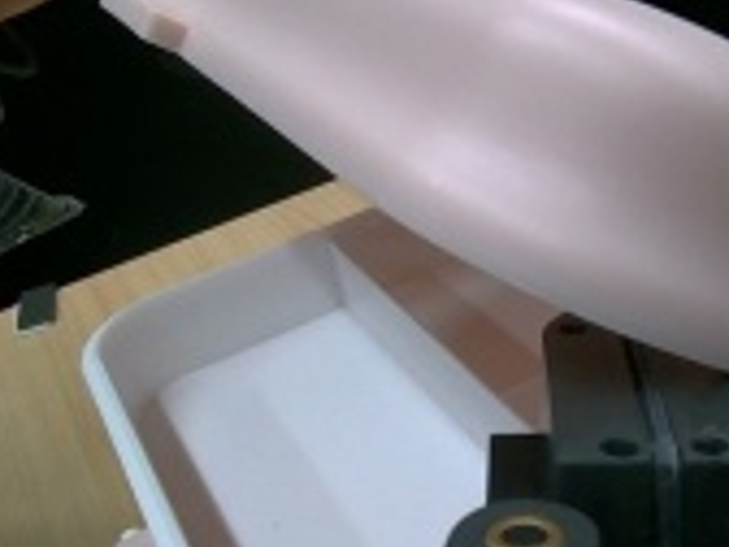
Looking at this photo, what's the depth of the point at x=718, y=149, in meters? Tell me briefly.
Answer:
In camera coordinates, the point at x=718, y=149 has a depth of 0.076m.
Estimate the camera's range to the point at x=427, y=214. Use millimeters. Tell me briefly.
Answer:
Seen from the camera, the point at x=427, y=214 lies at a depth of 92mm.
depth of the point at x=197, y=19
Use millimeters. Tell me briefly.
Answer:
The point at x=197, y=19 is at a depth of 161mm.
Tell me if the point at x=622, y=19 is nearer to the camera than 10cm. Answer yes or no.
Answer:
Yes
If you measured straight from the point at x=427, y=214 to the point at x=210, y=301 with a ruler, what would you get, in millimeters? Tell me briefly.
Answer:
The real-world distance between the point at x=427, y=214 and the point at x=210, y=301 is approximately 205mm.
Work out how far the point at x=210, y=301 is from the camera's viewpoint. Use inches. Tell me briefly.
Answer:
The point at x=210, y=301 is at a depth of 11.5in.
